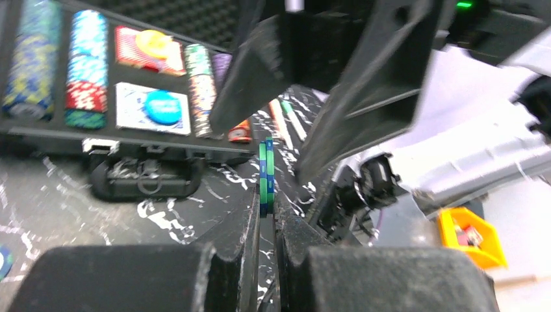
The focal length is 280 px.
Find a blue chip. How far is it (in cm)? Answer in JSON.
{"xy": [161, 105], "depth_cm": 36.3}
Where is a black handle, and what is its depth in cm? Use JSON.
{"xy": [112, 190], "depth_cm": 33.5}
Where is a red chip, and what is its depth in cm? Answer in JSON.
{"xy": [86, 94], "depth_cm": 32.2}
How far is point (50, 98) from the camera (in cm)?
30.6
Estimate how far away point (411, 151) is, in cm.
47.1
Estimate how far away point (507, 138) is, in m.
0.380
